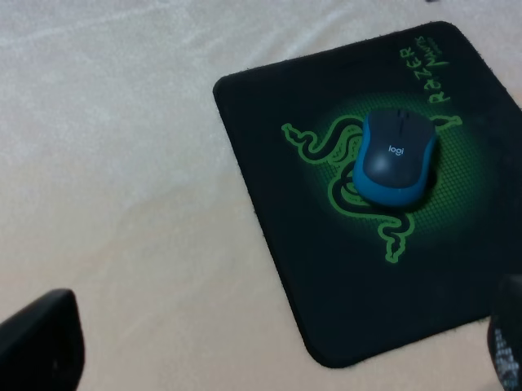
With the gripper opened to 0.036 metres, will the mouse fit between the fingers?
No.
